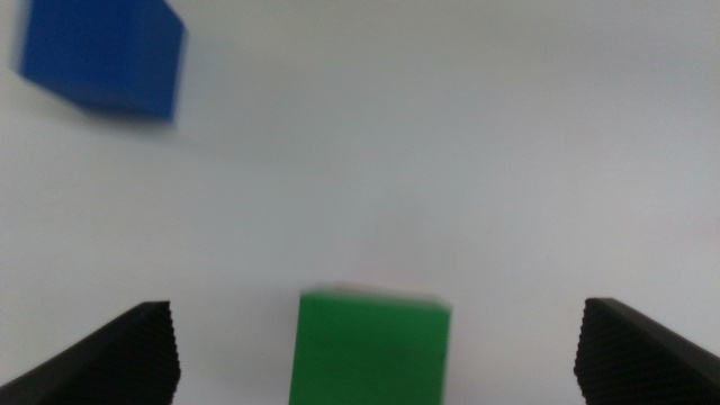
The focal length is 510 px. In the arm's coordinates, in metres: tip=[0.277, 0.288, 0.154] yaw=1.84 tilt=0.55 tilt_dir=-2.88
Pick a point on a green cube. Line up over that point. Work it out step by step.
Green cube: at (371, 343)
Going straight down, the gripper lands at: (377, 333)
Offset right in the image ≈ -0.002 m
Offset up in the image ≈ -0.003 m
Image right, in the arm's axes = (cos(yaw), sin(yaw)) = (cos(1.84), sin(1.84)) = (-0.266, 0.964)
Image up, in the arm's axes = (-sin(yaw), cos(yaw)) = (-0.964, -0.266)
Move = offset right · image right + offset up · image up = -0.002 · (-0.266, 0.964) + (-0.003) · (-0.964, -0.266) = (0.003, -0.001) m
New position = tip + move = (0.277, 0.288) + (0.003, -0.001) = (0.280, 0.287) m
Distance to move = √(0.003² + (-0.001)²) = 0.003 m
Lined up before the move (within 0.02 m)? 0.003 < 0.02, so yes
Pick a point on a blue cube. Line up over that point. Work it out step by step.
Blue cube: at (104, 44)
Going straight down, the gripper lands at: (377, 333)
Offset right in the image ≈ -0.107 m
Offset up in the image ≈ 0.112 m
Image right, in the arm's axes = (cos(yaw), sin(yaw)) = (cos(1.84), sin(1.84)) = (-0.266, 0.964)
Image up, in the arm's axes = (-sin(yaw), cos(yaw)) = (-0.964, -0.266)
Move = offset right · image right + offset up · image up = -0.107 · (-0.266, 0.964) + 0.112 · (-0.964, -0.266) = (-0.080, -0.133) m
New position = tip + move = (0.277, 0.288) + (-0.080, -0.133) = (0.197, 0.155) m
Distance to move = √((-0.080)² + (-0.133)²) = 0.155 m
Lined up before the move (within 0.02 m)? 0.155 ≥ 0.02, so no
